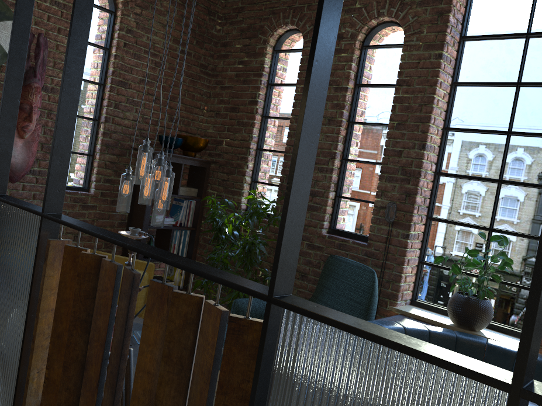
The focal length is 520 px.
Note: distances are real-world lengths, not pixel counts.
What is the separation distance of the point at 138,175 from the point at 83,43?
1610 millimetres

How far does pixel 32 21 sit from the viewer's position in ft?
12.1

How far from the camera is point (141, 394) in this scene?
0.98 m

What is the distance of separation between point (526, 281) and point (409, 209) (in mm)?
881

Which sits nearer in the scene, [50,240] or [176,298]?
[176,298]

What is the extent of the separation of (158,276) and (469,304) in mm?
2751

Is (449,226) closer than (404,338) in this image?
No

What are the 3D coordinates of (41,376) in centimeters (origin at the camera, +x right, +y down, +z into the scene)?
(-56, 43, 123)

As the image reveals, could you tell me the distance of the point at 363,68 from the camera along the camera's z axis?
4299 mm

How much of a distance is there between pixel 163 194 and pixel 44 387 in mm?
1762

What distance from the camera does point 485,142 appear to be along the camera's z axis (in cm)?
383

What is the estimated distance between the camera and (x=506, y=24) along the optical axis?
3.80 meters

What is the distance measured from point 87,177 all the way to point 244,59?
1.85 meters

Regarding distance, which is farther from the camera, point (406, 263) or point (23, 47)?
point (406, 263)

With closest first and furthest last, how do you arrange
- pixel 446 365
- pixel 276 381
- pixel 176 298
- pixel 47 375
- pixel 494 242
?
pixel 446 365 → pixel 276 381 → pixel 176 298 → pixel 47 375 → pixel 494 242

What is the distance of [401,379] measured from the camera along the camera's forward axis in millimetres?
692

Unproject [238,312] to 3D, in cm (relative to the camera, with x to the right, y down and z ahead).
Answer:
(-24, 81, 380)

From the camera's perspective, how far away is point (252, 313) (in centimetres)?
383

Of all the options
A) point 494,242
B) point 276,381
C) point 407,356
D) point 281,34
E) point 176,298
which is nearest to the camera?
point 407,356

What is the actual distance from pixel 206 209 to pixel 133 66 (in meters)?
1.54

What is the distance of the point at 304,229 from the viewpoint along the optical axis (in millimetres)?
4376

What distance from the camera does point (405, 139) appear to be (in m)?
3.90

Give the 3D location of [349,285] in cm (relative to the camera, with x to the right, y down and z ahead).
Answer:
(56, 59, 374)
